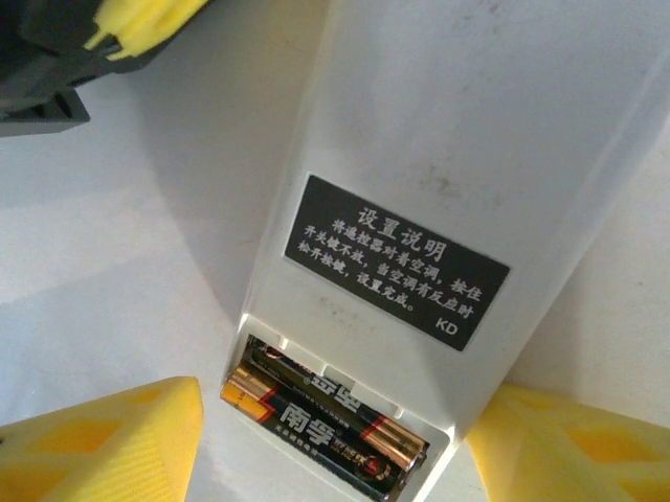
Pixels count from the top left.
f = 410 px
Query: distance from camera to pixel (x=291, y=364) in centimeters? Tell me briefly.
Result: Close to 8.7 cm.
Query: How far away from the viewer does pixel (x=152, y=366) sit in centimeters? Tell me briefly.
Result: Somewhere near 13.2 cm.
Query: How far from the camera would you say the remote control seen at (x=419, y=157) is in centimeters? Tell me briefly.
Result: Depth: 6.2 cm.
